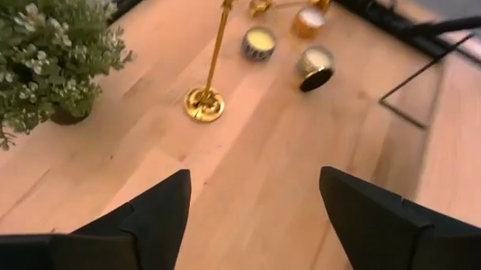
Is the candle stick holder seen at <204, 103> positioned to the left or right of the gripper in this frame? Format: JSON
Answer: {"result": "left"}
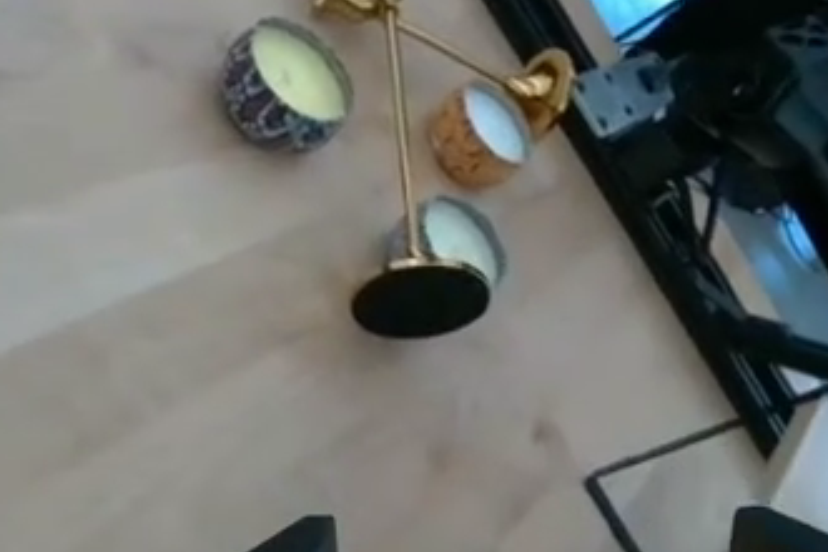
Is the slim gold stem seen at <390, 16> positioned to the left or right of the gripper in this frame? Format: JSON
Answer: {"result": "left"}
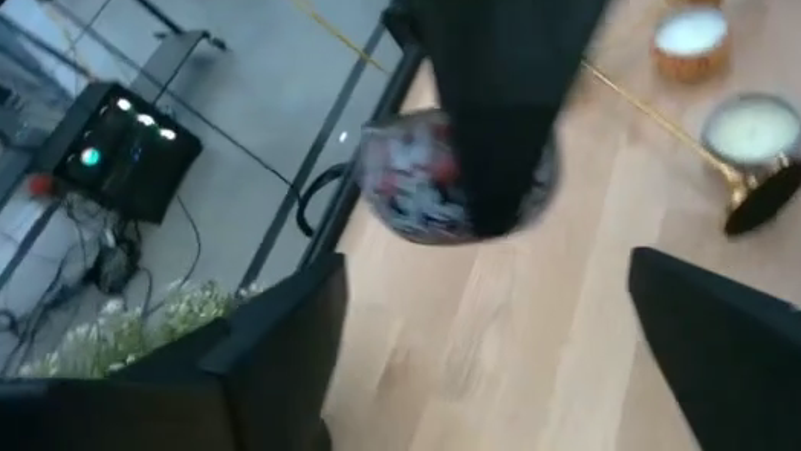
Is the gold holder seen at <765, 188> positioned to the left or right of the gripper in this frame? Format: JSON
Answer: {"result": "right"}
